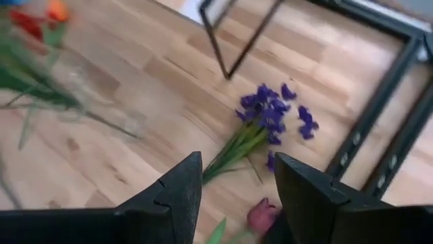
Query: Estimate how far the pink bud at x=260, y=216 sits to the left or right of the gripper tips. Answer in inches.
Result: 1.8 inches to the right, roughly.
Query: Robot, how far forward along the gripper's pointing direction is the pink bud at x=260, y=216 from your fingertips? Answer in inches.
Result: 5.9 inches more.
Query: In the wrist camera, up or down from the end effector centerline, how far is the pink bud at x=260, y=216? Answer in inches.
Result: Jog 7.1 inches down.
